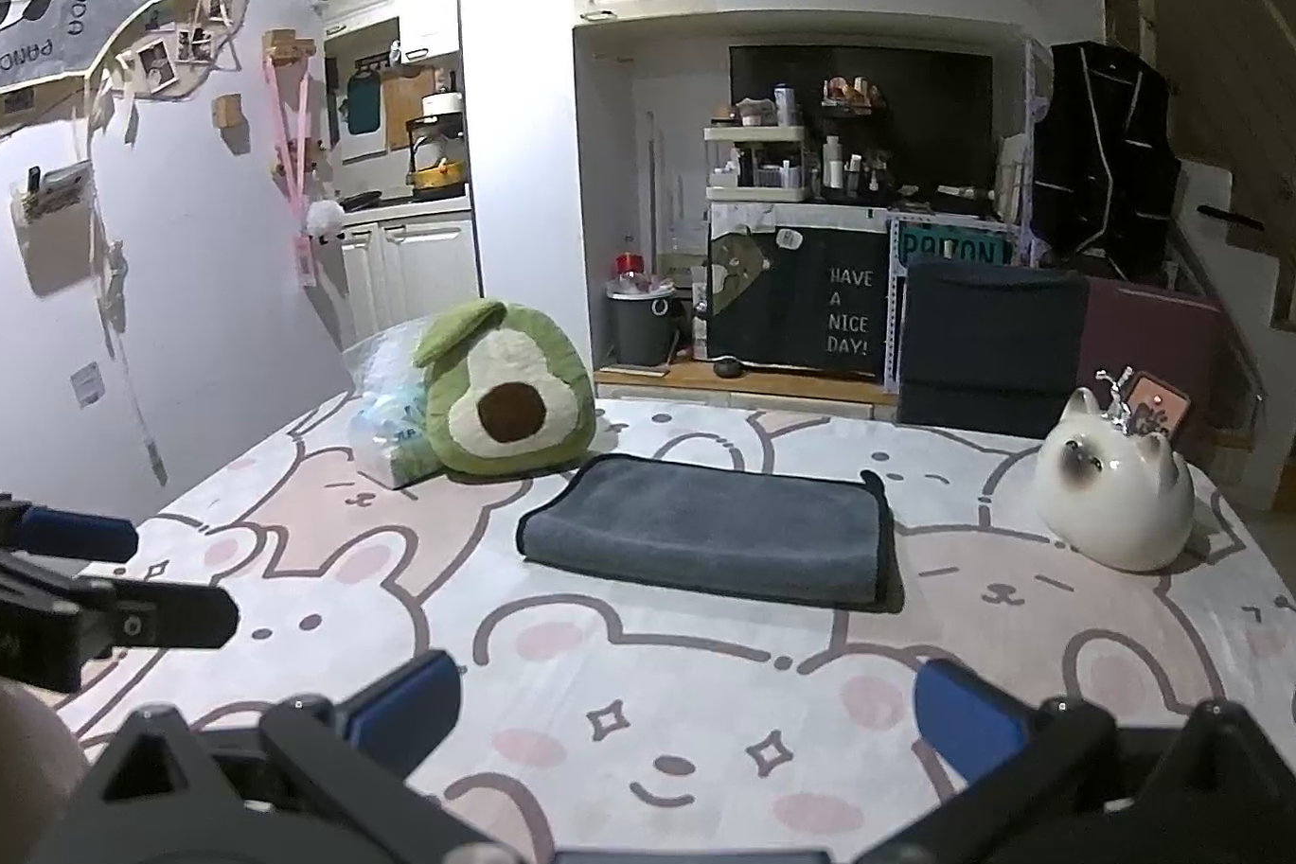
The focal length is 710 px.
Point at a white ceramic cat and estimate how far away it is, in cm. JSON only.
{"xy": [1113, 494], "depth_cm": 51.0}
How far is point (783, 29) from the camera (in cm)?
197.8
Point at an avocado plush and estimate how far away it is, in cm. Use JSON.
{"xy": [508, 383], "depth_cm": 68.6}
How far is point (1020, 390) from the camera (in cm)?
131.2
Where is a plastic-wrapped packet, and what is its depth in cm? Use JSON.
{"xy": [387, 431], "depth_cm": 67.8}
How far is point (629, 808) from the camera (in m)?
0.361
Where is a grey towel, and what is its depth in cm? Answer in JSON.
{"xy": [634, 520], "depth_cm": 60.7}
